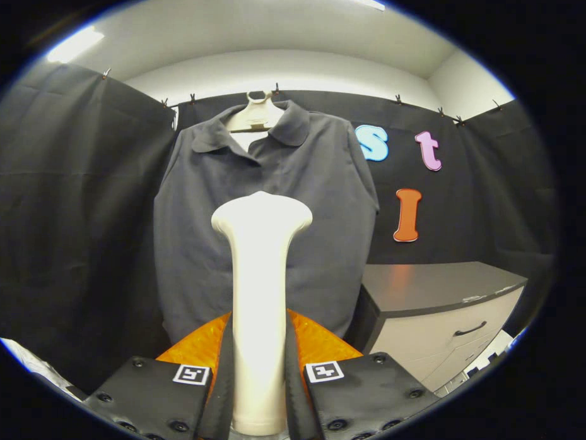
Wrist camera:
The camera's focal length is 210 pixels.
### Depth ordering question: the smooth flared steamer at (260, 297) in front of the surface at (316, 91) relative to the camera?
Yes.

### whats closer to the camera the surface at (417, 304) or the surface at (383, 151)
The surface at (417, 304).

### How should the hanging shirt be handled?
Hold it gently by the fabric so it doesn't slip off its hanger or crease.

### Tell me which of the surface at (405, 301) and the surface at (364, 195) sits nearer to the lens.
The surface at (405, 301).

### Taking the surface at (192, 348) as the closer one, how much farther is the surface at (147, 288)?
753 mm.

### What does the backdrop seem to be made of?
It seems to be made of black fabric.

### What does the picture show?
A gripper holds a smooth white object with a flared head in front of a dark grey collared shirt on a hanger, with colourful letters on a black curtain and a cabinet to the right.

